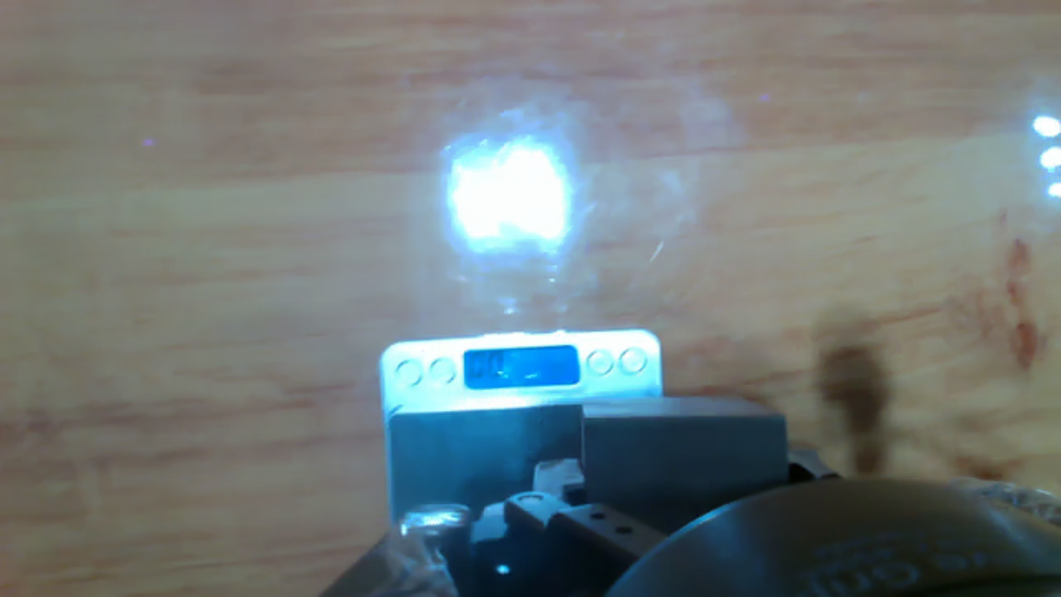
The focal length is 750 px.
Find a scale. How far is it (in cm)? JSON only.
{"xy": [469, 436], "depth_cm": 27.9}
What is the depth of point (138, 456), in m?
0.293
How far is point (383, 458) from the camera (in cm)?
29.4
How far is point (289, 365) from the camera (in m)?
0.293
